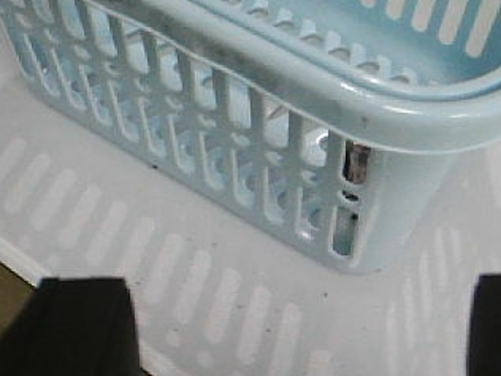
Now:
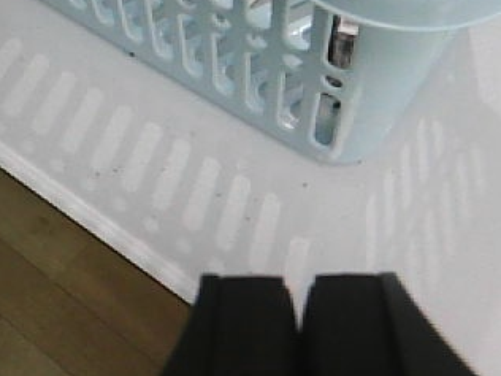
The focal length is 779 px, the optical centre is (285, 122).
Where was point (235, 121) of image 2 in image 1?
[255, 231]
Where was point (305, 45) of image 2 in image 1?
[322, 159]
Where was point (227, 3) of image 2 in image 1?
[246, 123]
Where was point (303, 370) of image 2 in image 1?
on the gripper
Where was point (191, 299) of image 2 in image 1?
out of view
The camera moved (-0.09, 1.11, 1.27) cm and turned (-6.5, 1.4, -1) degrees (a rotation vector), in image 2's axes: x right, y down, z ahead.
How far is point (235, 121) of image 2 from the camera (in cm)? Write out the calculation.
Match in image 1: (255, 231)
Lens distortion: small
Corrected for the turn = (255, 231) rotated by (6.5, -1.4, 1) degrees = (235, 141)
Shift in y = 141 - 121 = 20 px
Pixels from centre = 141 - 122 = 19 px
Depth = (focal length * move down - pixels from centre * move ahead) / shift = (779 * 1.11 - 19 * 1.27) / 20 = (864.69 - 24.13) / 20 = 840.56 / 20 = 42.0 cm
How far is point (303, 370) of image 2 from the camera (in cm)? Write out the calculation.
Match in image 1: it moves with the camera, so can't triangulate
Depth by eye ≈ 9.5 cm
